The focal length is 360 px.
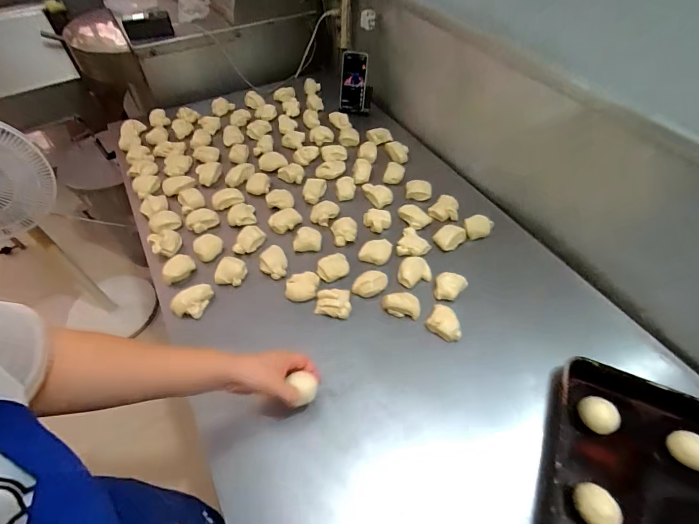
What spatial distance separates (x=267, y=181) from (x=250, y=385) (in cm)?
58.7

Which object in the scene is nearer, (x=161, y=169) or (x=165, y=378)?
(x=165, y=378)

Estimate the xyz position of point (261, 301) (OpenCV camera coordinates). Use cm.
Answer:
(-18.1, 8.2, 75.1)

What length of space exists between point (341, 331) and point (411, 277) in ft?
0.598

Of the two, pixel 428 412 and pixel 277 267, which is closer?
pixel 428 412

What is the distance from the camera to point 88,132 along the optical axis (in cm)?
165.2

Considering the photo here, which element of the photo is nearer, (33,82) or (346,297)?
(346,297)

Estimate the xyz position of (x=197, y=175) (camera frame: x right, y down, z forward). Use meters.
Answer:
(-0.413, -0.233, 0.984)

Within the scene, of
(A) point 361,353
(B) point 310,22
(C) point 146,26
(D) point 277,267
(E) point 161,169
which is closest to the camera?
(A) point 361,353

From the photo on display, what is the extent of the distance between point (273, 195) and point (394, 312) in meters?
0.430

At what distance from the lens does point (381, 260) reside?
77.8 centimetres

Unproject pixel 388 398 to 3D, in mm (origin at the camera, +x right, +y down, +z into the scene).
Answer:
(67, 232, 619)

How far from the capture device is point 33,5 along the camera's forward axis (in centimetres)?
162.2

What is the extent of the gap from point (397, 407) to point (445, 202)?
509 mm

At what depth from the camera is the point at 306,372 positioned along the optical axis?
56.7 cm

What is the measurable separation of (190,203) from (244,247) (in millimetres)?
210

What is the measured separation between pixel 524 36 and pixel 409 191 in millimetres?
559

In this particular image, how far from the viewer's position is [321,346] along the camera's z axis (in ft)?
2.244

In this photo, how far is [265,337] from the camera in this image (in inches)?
28.06

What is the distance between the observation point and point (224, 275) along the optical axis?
744mm

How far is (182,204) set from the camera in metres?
0.893

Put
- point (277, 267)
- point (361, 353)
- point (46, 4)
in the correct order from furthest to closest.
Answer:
point (46, 4)
point (277, 267)
point (361, 353)

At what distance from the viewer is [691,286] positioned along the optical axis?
64.4cm
